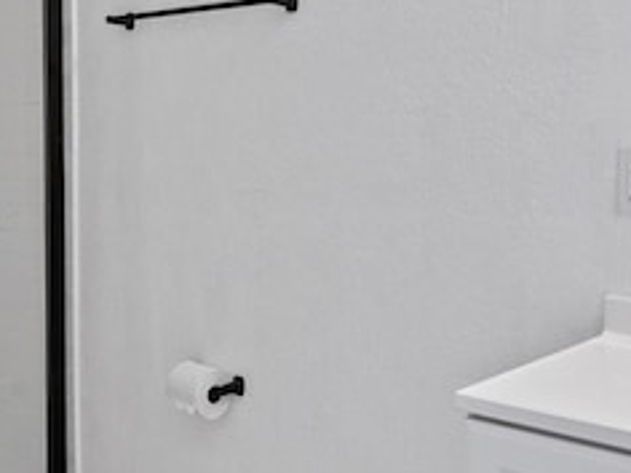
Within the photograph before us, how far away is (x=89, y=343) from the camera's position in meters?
2.58

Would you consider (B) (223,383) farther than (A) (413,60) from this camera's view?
Yes

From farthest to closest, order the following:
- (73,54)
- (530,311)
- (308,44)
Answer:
(73,54) > (308,44) > (530,311)

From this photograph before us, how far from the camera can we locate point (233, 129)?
6.96 feet

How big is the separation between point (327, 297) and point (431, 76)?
520 millimetres

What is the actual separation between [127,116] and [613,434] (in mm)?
1632

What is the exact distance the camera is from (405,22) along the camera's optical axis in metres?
1.78

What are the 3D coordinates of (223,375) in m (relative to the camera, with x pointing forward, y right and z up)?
(2.18, -0.21, -0.31)

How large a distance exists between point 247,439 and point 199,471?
0.20 metres

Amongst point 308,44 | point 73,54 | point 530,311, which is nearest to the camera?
point 530,311

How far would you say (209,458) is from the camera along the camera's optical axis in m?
2.27

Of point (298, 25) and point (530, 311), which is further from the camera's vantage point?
point (298, 25)

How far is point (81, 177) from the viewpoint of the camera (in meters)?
2.55

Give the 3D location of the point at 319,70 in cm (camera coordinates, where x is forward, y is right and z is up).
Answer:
(193, 1, 35)

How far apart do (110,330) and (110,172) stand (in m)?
0.41

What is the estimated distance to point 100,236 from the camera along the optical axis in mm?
2513

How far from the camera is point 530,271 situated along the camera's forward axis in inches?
64.7

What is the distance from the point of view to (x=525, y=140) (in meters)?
1.62

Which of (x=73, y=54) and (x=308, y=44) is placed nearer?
(x=308, y=44)

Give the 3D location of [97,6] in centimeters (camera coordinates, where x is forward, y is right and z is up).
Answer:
(246, -57, 61)

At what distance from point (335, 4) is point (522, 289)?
69cm

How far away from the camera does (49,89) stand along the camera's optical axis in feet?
8.36

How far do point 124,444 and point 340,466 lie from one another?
746mm
